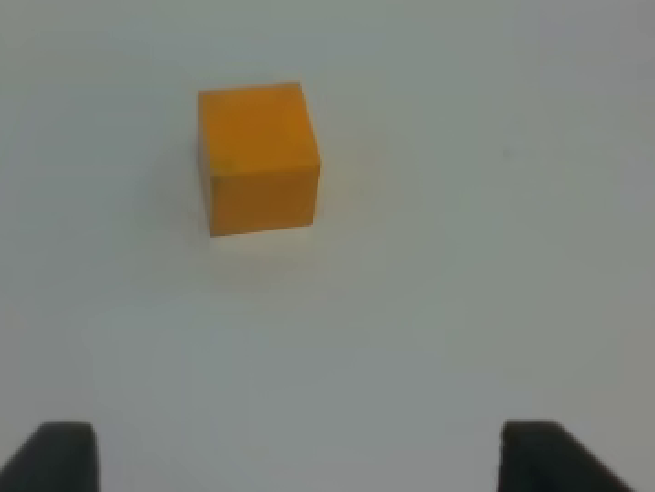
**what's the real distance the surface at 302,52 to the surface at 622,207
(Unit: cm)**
14.6 centimeters

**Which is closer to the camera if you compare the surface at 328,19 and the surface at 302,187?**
The surface at 302,187

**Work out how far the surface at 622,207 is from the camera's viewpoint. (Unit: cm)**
44.2 centimeters

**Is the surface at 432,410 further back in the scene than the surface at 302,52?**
No

